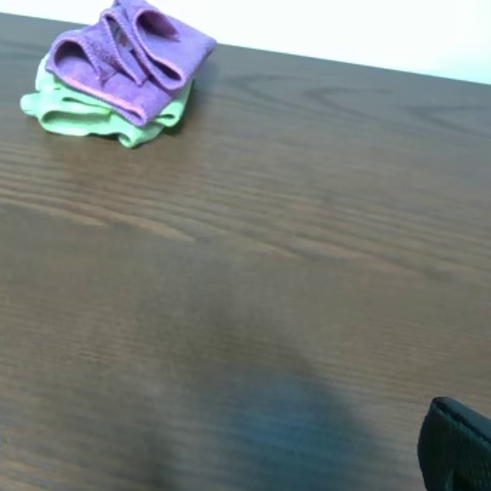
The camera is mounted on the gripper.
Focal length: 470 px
Horizontally, does moving the gripper right lead toward the lime-green cloth located at x=73, y=114?
A) Yes B) No
B
which way do i move the gripper sideways to get away from the purple cloth located at x=130, y=59?
A) left B) right
B
Should the gripper go down or up in the frame to widen its gap from the purple cloth located at x=130, y=59?
A) up B) down
B
To steer the gripper toward the lime-green cloth located at x=73, y=114, which vertical direction in the image is correct?
A) down B) up
B
